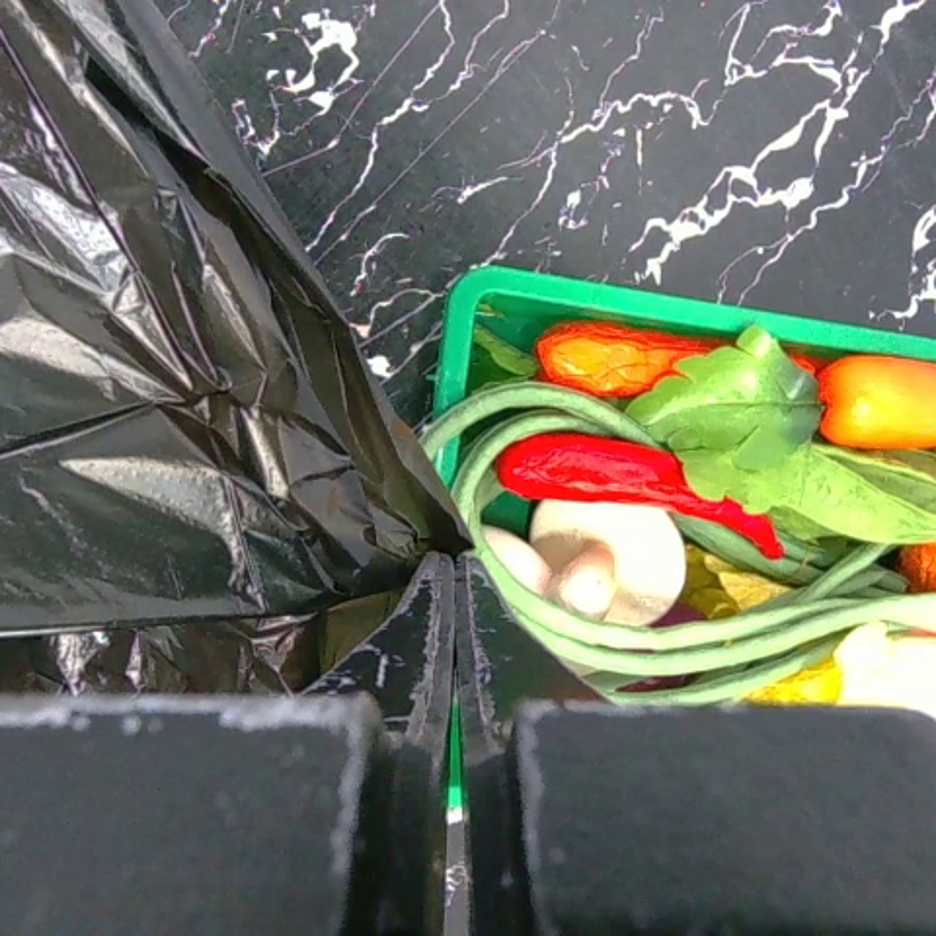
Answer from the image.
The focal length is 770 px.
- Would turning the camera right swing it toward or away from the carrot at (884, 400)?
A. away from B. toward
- B.
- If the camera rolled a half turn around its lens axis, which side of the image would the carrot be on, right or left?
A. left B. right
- A.
